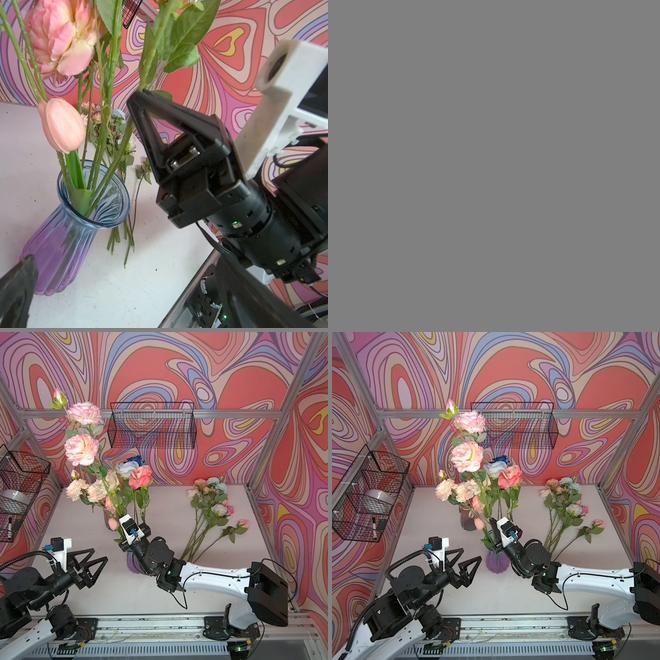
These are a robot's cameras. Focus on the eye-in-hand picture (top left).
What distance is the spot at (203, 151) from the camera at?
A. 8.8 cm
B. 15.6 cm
B
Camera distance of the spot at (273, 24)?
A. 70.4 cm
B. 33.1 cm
A
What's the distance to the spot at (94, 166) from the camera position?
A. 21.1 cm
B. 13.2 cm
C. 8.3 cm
A
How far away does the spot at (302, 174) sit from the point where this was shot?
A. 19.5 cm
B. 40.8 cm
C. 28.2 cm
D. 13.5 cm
A
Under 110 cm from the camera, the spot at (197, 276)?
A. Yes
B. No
A
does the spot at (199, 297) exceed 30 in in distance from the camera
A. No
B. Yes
A
